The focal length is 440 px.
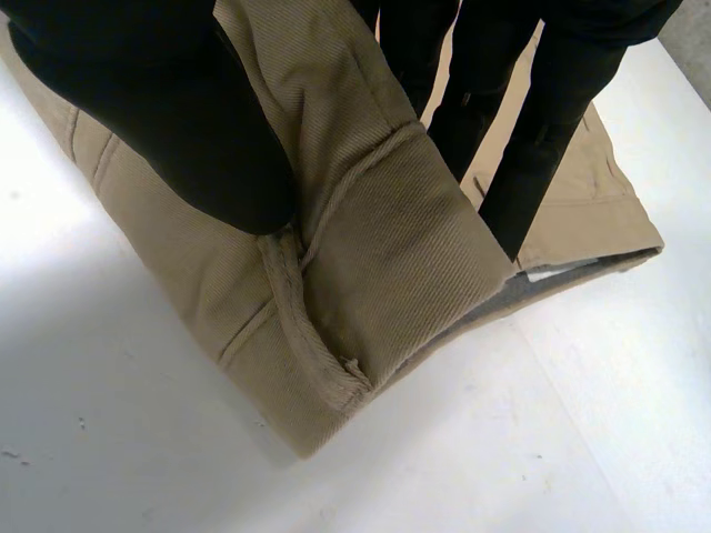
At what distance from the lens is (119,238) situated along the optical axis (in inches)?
5.64

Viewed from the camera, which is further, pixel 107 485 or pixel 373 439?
pixel 373 439

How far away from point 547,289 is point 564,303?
0.014m

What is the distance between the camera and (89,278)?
0.449ft

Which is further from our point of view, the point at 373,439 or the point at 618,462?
the point at 618,462

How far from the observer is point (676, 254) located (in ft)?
1.106

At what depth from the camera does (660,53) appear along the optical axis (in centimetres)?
54.3

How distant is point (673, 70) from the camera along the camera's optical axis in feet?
1.784

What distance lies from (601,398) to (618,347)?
40 millimetres

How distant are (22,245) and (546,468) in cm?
21.8

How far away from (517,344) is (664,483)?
4.47 inches

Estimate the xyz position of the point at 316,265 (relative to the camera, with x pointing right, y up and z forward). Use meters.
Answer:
(-0.009, -0.001, 0.109)

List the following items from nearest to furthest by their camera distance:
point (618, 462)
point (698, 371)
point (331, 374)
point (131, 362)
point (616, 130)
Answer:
point (331, 374) < point (131, 362) < point (618, 462) < point (698, 371) < point (616, 130)

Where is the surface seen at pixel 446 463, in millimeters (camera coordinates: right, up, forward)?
(37, -78, 170)

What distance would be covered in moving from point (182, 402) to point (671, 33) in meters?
0.724

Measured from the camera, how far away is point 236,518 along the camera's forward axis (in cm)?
13.4

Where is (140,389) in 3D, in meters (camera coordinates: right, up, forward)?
(-0.065, -0.039, 0.134)

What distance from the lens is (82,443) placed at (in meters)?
0.125

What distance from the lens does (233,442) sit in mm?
139

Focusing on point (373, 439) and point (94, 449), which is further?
point (373, 439)

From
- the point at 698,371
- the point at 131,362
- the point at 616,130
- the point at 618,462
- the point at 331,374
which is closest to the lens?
the point at 331,374

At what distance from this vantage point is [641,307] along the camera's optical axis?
28.0 centimetres

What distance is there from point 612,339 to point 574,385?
0.172 ft
